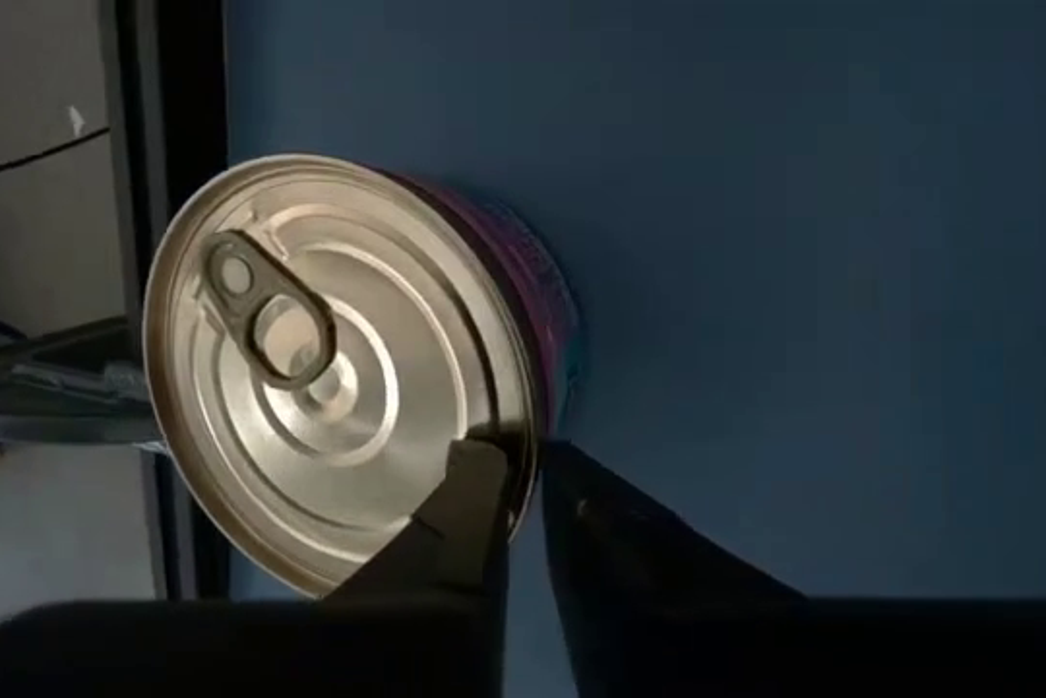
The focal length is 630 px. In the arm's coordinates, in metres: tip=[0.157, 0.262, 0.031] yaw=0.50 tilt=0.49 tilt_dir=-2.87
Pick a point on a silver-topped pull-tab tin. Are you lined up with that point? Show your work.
Silver-topped pull-tab tin: at (332, 369)
Going straight down, the gripper lands at: (592, 413)
Offset right in the picture: about -0.038 m
Offset up in the picture: about 0.015 m
Picture right, in the arm's axes = (cos(yaw), sin(yaw)) = (cos(0.50), sin(0.50)) = (0.878, 0.479)
Picture up, in the arm's axes = (-sin(yaw), cos(yaw)) = (-0.479, 0.878)
Move = offset right * picture right + offset up * picture up = -0.038 * (0.878, 0.479) + 0.015 * (-0.479, 0.878) = (-0.041, -0.005) m
Goal = tip + move = (0.157, 0.262) + (-0.041, -0.005) = (0.116, 0.257) m
Distance to move = sqrt((-0.041)^2 + (-0.005)^2) = 0.041 m
Lined up (within 0.02 m)? 0.041 >= 0.02, so no
